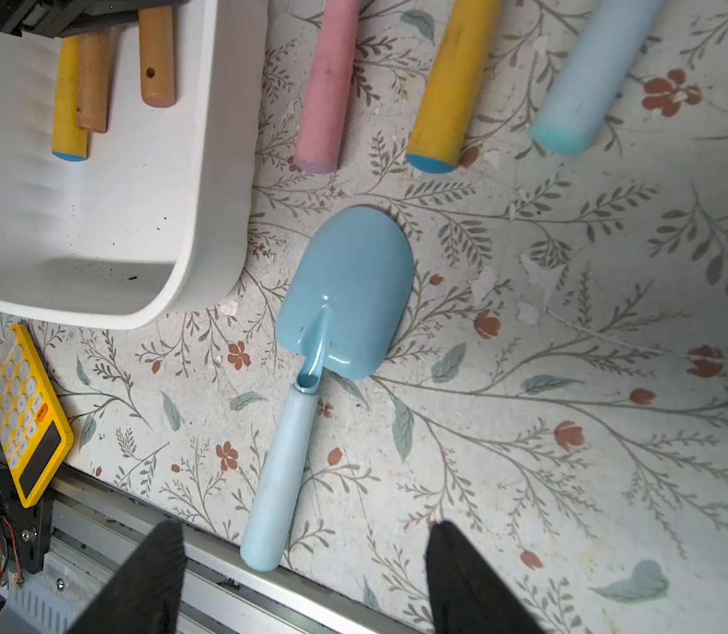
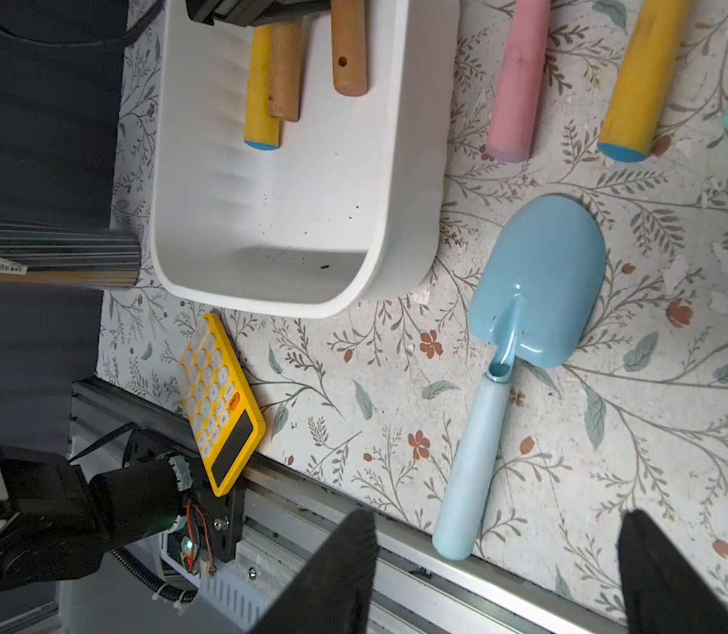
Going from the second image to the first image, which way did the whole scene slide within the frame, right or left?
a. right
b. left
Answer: b. left
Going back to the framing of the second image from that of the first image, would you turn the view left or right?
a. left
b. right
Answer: a. left
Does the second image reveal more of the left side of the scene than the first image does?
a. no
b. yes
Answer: b. yes
